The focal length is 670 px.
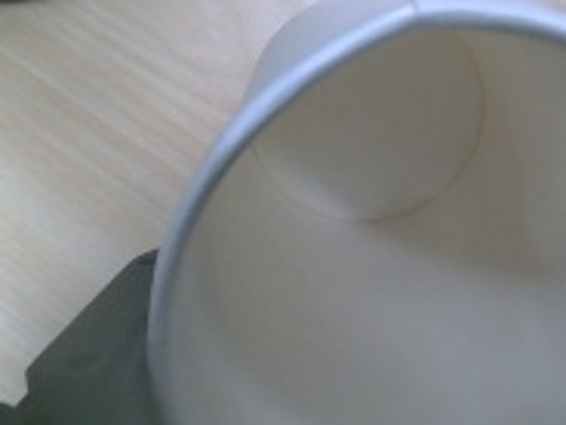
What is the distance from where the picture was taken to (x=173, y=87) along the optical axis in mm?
183

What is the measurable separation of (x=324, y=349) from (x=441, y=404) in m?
0.021

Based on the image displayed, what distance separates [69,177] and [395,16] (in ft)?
0.470

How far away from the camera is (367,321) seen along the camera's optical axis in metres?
0.121

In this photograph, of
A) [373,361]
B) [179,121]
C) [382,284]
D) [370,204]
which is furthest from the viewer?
[179,121]

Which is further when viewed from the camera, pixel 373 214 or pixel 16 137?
pixel 16 137

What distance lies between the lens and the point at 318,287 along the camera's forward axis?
129 mm

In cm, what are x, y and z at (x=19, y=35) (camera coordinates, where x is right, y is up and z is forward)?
(-6.8, 4.6, 18.8)

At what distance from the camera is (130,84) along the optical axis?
0.606ft

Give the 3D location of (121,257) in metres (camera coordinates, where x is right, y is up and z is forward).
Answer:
(-0.042, -0.012, 0.186)

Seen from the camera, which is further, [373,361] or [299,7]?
[299,7]

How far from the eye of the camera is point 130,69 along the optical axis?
0.606 ft

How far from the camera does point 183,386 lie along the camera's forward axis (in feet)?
0.250

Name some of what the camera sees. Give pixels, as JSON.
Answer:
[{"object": "single white paper cup", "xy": [444, 287]}]

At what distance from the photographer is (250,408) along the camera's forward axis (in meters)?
0.088

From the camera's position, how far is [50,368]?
0.069m
